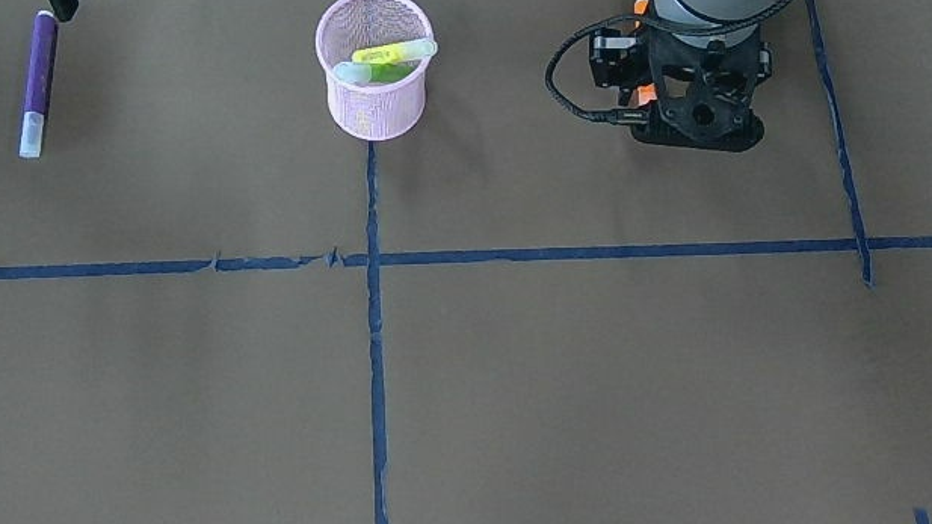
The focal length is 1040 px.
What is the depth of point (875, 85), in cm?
92.0
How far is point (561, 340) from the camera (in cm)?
81.6
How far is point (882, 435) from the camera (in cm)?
79.7
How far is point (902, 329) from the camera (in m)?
0.832
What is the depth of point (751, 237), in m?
0.852
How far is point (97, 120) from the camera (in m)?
0.876
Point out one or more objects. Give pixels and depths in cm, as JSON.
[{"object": "purple highlighter pen", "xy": [41, 64], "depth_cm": 88.1}, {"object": "yellow highlighter pen", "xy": [387, 55], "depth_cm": 83.6}, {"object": "pink mesh pen holder", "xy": [355, 21], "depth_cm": 85.7}]
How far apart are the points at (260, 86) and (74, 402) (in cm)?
29.1
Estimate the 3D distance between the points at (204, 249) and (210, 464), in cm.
16.7
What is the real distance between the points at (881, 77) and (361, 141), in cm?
46.2
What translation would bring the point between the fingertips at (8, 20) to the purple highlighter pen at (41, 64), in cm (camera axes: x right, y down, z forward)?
-4.2, 1.9, 16.6
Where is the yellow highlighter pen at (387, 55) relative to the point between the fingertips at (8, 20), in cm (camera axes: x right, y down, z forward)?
25.3, 1.5, 12.1
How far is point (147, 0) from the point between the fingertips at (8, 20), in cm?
21.5
